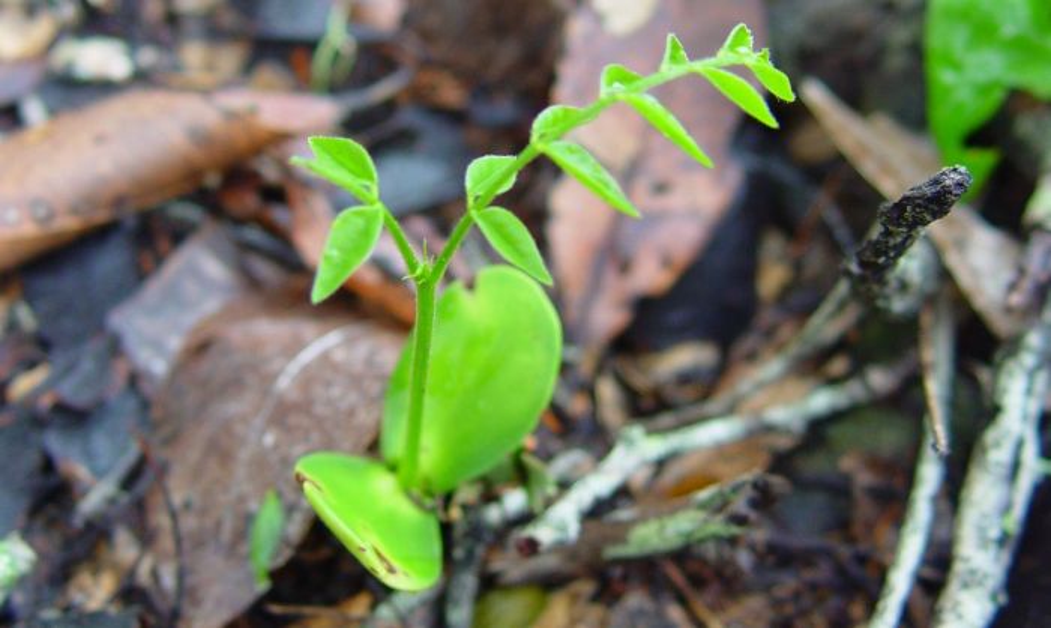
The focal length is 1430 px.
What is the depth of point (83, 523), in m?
0.20
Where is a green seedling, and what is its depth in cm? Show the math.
Position in the image: (478, 326)
Opposite edges: (338, 534), (671, 38)
Apparent span = sqrt((671 - 338)^2 + (534 - 38)^2) = 597 px
Physical span ≈ 7.4 cm
Depth = focal length * physical span / apparent span = 1430 * 7.4 / 597 = 17.7 cm
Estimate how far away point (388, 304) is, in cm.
21.1
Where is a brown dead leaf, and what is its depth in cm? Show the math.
Position in the image: (954, 232)
Opposite edges: (813, 78), (1023, 328)
Apparent span = sqrt((1023 - 813)^2 + (328 - 78)^2) = 326 px
Physical span ≈ 4.8 cm
Depth = focal length * physical span / apparent span = 1430 * 4.8 / 326 = 21.1 cm
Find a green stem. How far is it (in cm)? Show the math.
Position in the image: (446, 253)
Opposite edges: (398, 478), (698, 60)
Apparent span = sqrt((698 - 398)^2 + (478 - 60)^2) = 515 px
Physical span ≈ 5.7 cm
Depth = focal length * physical span / apparent span = 1430 * 5.7 / 515 = 15.8 cm
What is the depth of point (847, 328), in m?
0.21
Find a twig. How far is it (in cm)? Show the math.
Position in the image: (695, 440)
Opposite edges: (515, 537), (912, 359)
Apparent span = sqrt((912 - 515)^2 + (537 - 359)^2) = 435 px
Physical span ≈ 6.1 cm
Depth = focal length * physical span / apparent span = 1430 * 6.1 / 435 = 20.1 cm
